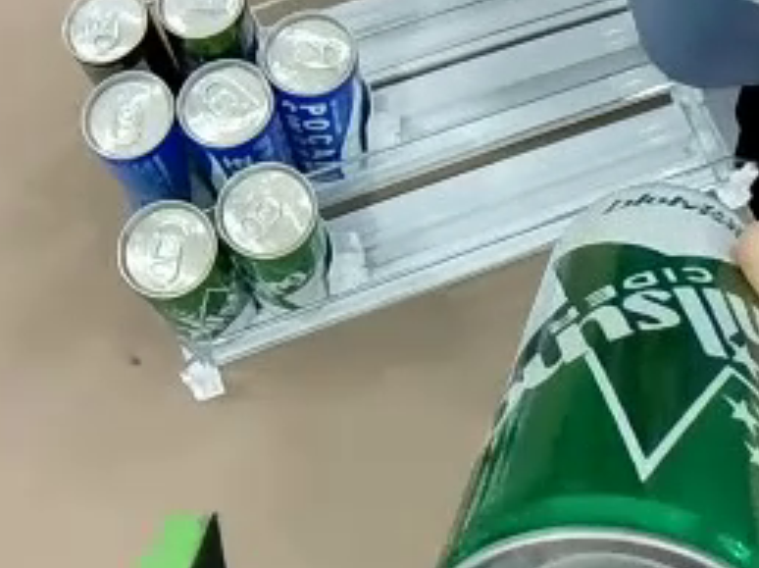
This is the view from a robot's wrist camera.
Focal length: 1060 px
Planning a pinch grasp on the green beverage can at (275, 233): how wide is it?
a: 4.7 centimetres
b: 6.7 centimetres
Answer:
a: 4.7 centimetres
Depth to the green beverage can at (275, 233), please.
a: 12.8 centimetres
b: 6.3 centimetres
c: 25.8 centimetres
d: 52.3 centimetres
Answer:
d: 52.3 centimetres
